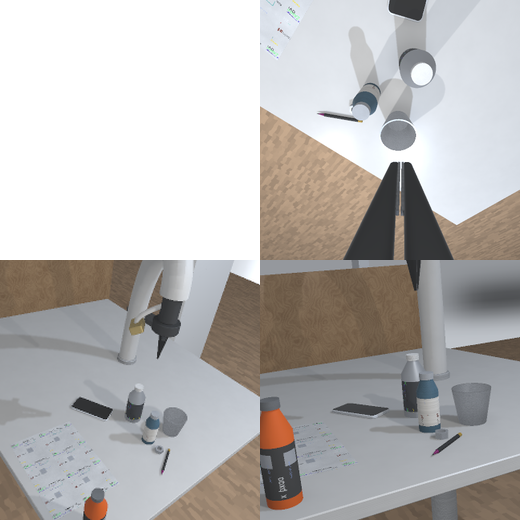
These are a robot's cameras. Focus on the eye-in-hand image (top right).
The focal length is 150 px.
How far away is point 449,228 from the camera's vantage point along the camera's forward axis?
181.2 cm

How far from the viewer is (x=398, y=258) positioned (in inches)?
85.76

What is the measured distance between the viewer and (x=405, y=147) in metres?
0.365

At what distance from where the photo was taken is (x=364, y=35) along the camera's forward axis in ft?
1.050

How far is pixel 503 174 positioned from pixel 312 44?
651mm

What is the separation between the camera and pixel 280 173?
4.711ft

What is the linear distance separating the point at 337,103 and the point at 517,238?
8.992 ft

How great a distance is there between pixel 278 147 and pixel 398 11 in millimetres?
1396

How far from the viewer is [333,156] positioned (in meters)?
1.329

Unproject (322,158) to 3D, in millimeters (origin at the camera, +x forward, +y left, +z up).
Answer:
(1338, 563, -236)

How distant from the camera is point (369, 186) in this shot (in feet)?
4.894

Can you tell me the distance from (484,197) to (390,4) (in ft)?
2.145

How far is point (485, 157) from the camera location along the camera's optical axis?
18.21 inches

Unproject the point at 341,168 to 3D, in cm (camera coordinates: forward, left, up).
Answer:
(138.7, 41.8, -33.5)

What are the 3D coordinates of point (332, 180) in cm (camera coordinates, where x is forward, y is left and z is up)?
(146.1, 51.9, -46.0)

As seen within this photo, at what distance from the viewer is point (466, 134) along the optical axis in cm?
42.6

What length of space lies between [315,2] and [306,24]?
0.142 ft

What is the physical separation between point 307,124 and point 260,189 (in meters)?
1.597
